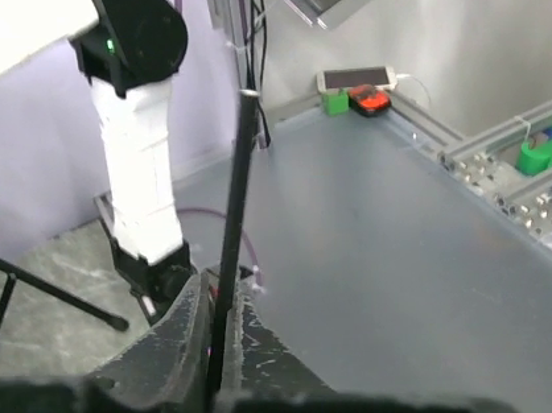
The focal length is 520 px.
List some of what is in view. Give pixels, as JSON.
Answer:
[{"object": "thin black pole", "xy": [237, 203]}]

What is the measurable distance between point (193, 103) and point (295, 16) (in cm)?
26.8

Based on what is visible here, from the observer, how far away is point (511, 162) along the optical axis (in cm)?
84.7

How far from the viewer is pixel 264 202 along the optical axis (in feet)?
2.654

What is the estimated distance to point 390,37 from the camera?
110.0cm

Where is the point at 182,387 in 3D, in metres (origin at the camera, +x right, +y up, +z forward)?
(-0.014, -0.026, 0.073)

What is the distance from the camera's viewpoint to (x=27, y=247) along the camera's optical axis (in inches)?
32.76

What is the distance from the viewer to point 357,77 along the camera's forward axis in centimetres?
103.3

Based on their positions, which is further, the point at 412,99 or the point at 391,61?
the point at 391,61

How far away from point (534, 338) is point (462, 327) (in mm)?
78

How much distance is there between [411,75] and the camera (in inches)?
44.61

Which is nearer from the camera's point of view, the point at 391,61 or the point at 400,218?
the point at 400,218

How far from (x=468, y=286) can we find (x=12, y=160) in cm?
66.0

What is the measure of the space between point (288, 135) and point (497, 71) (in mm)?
714

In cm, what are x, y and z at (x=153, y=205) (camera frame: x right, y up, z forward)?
(-12.3, 0.1, 51.5)

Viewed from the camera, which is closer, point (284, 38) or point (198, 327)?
point (198, 327)

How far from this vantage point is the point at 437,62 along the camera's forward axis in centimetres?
121.1

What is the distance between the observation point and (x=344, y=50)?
105.6cm
